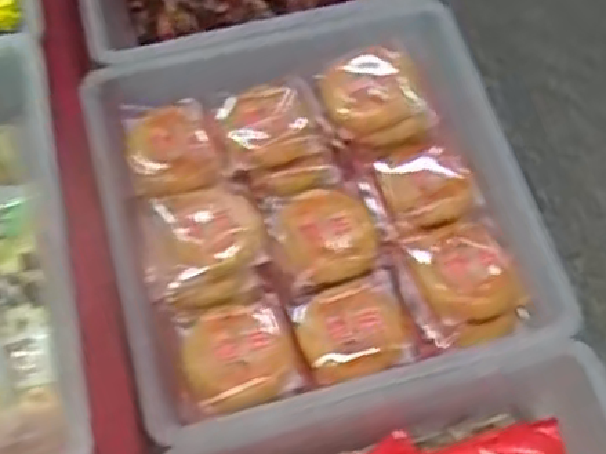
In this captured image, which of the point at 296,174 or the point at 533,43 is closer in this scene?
the point at 296,174

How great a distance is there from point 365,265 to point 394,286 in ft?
0.099

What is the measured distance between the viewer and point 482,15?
2.081 meters

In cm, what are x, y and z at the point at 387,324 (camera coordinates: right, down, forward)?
(6.1, 7.1, 63.8)

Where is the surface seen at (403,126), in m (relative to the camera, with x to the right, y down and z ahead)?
(0.079, -0.079, 0.687)

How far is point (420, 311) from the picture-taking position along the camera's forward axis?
0.624 metres

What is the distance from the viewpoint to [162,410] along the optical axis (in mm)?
582

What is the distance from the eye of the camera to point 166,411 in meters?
0.584

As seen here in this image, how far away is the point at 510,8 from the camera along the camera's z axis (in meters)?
2.039

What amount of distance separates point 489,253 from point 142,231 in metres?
0.257

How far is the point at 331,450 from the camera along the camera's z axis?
63.3 cm

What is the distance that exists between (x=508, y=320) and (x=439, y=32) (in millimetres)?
249

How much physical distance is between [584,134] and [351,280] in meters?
1.142

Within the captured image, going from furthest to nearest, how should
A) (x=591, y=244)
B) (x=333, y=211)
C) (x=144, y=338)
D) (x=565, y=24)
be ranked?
(x=565, y=24), (x=591, y=244), (x=333, y=211), (x=144, y=338)

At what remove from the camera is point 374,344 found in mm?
635

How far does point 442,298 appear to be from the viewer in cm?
63.0

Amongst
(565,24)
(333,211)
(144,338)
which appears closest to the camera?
(144,338)

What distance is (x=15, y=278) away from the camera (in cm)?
49.2

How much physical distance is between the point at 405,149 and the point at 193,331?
0.730ft

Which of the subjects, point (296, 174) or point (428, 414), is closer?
point (428, 414)

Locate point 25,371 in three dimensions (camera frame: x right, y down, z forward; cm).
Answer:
(-14.6, 7.6, 46.6)

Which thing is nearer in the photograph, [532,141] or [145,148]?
[145,148]

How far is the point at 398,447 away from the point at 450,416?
58 millimetres
